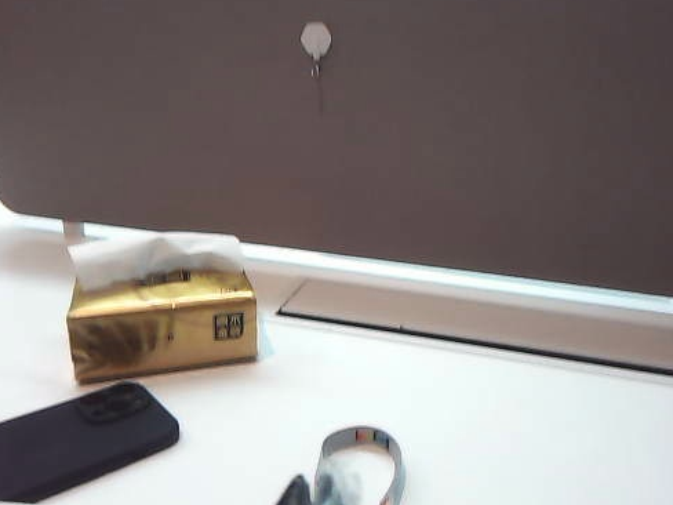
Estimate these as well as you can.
| grip width for the box (cm) | 8 |
